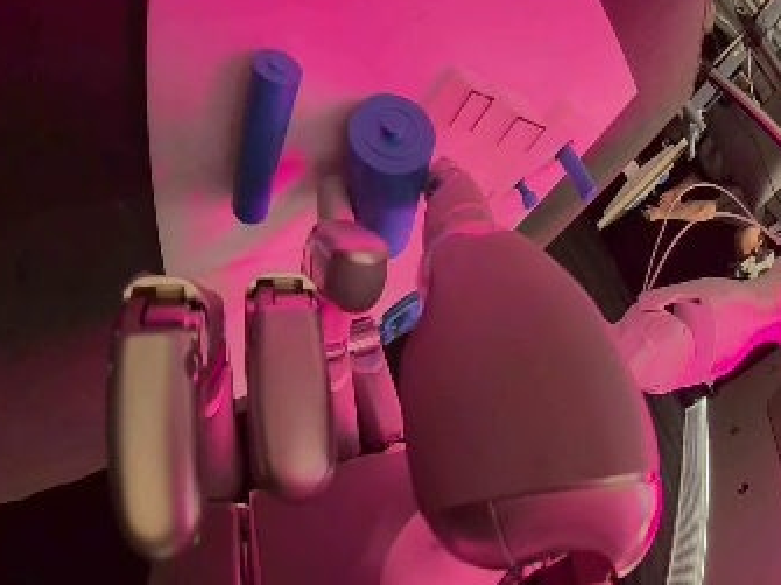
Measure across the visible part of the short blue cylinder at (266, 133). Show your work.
Actual size ≈ 4.6 cm
Opposite edges: (254, 221), (278, 53)
Size in the image = √((278 − 254)² + (221 − 53)²) = 170 px
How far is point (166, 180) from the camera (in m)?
0.08
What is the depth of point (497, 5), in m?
0.10
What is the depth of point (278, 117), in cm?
7.7
